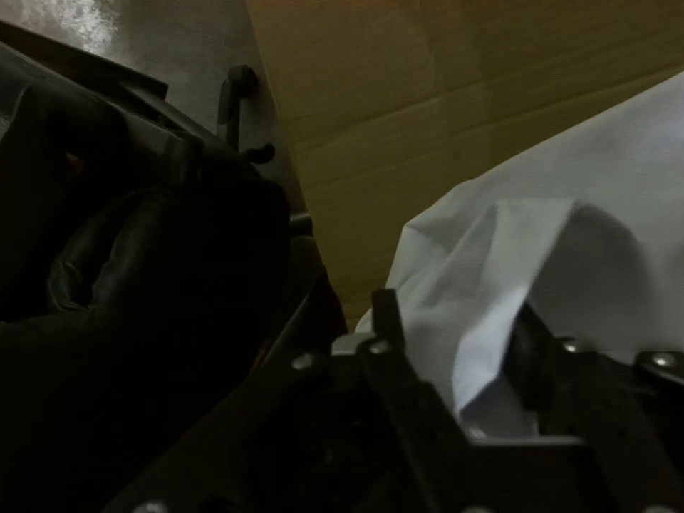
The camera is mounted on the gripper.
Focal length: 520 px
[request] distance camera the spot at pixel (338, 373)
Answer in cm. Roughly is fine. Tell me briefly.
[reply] Close to 13 centimetres.
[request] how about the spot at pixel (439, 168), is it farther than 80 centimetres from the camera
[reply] no
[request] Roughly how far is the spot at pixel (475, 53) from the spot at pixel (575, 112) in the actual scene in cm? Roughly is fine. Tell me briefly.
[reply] Best guess: 7 centimetres.
